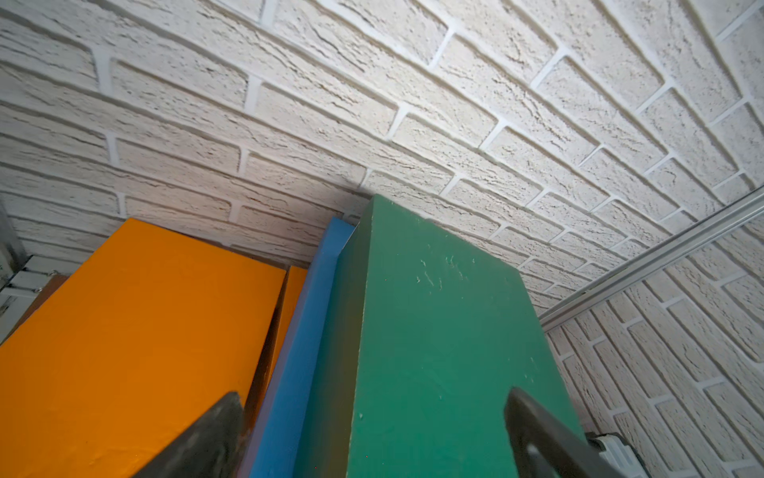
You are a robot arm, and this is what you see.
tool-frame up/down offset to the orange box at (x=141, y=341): down by 16.1 centimetres
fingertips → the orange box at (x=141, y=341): 38.1 centimetres
